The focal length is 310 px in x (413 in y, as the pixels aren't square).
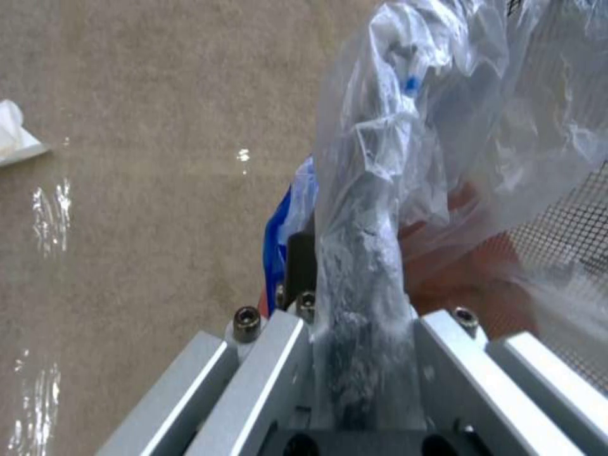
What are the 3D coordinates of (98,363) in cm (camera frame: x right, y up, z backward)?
(-25.2, -12.7, -37.9)

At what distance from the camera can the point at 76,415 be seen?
1.161ft

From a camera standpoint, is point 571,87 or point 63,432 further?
point 63,432

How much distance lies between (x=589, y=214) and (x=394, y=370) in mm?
170

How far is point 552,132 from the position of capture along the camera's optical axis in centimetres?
14.8

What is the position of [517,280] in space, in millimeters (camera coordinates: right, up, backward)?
(141, -27, -202)

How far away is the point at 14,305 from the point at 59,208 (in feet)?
0.35

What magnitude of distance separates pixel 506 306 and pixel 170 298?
39.9cm

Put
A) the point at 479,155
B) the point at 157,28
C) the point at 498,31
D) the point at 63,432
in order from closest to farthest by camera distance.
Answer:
the point at 498,31 < the point at 479,155 < the point at 63,432 < the point at 157,28

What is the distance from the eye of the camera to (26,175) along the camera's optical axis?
426mm

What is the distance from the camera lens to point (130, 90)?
532 millimetres

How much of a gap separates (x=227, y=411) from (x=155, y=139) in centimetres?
52.6

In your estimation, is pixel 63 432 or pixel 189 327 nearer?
pixel 63 432

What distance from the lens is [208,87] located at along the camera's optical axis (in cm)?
59.6

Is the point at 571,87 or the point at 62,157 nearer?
the point at 571,87

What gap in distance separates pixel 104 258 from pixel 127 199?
0.08 m

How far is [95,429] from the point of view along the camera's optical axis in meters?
0.35

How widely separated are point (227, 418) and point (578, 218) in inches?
8.50

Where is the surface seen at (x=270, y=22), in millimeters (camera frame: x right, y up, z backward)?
(-77, 362, -734)

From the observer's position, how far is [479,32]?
123 millimetres

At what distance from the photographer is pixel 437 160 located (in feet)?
0.44

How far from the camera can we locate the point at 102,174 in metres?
0.46

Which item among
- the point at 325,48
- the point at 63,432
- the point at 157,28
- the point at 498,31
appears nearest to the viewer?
the point at 498,31
